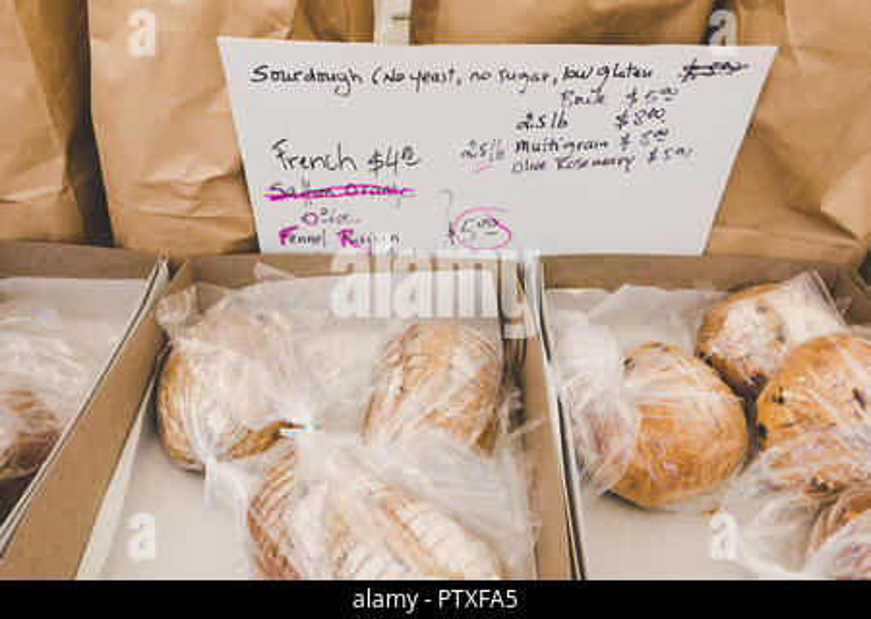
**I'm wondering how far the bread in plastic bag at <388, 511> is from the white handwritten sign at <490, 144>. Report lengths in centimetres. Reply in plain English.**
The distance separating the white handwritten sign at <490, 144> and the bread in plastic bag at <388, 511> is roughly 31.5 centimeters.

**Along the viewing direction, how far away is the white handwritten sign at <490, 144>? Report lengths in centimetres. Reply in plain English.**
The white handwritten sign at <490, 144> lies at roughly 64.5 centimeters from the camera.

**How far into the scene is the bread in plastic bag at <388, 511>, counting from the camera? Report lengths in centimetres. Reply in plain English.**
The distance from the camera to the bread in plastic bag at <388, 511> comes out to 51.5 centimeters.

